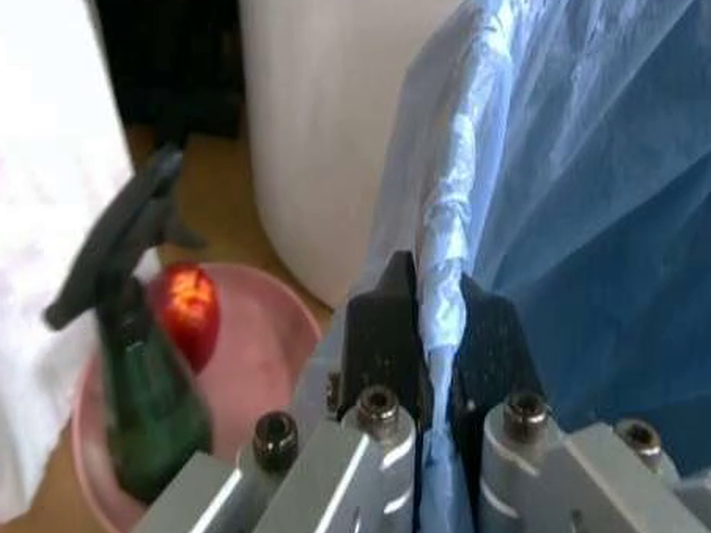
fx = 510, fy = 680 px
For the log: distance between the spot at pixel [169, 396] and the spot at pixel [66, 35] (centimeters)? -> Close to 17.9 cm.
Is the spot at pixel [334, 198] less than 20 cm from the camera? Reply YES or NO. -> NO.
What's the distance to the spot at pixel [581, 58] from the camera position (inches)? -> Depth: 6.8 in.
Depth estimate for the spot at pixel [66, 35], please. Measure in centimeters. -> Close to 31.0 cm.
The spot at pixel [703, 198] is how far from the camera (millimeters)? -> 202 mm or so.
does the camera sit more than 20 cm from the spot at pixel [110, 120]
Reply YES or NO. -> YES.
